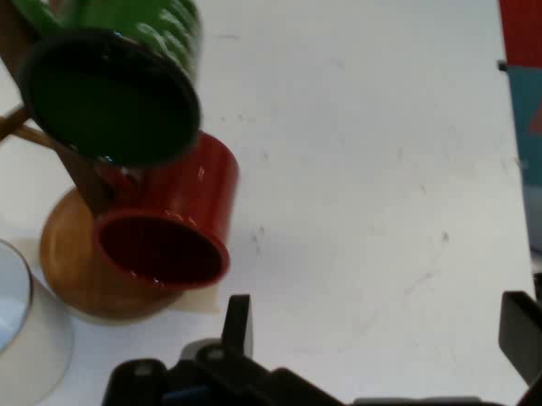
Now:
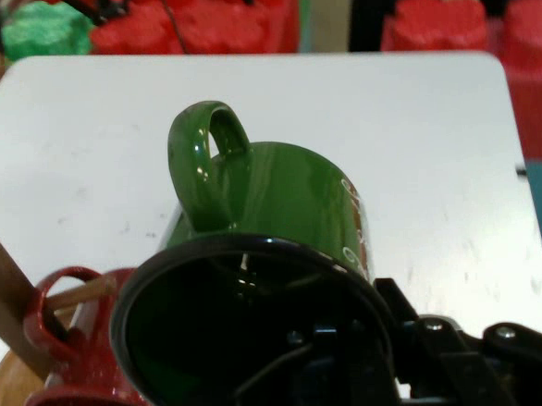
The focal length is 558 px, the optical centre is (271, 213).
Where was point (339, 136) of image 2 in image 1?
[343, 31]
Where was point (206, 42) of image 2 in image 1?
out of view
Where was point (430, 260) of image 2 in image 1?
[417, 141]
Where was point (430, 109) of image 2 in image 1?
[427, 9]
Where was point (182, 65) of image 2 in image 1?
out of view
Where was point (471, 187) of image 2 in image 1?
[457, 80]
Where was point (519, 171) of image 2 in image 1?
[500, 67]
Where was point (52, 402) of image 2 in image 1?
[111, 228]
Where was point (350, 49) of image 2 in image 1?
out of view
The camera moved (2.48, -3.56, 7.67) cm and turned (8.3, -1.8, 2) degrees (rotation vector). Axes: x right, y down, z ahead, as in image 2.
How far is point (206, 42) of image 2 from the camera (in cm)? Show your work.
In image 1: out of view, so can't triangulate
Depth: about 81.7 cm
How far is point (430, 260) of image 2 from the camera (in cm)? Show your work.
In image 1: (417, 141)
Lens distortion: small
Without the rotation = (417, 141) rotated by (-8.3, 1.8, -2) degrees = (433, 217)
Shift in y = 217 - 260 = -43 px
Pixels from centre = 217 - 213 = 4 px
Depth = (focal length * move down - pixels from centre * move ahead) / shift = (558 * (-3.56) - 4 * 7.67) / (-43) = (-1986.48 - 30.68) / (-43) = -2017.16 / (-43) = 46.9 cm
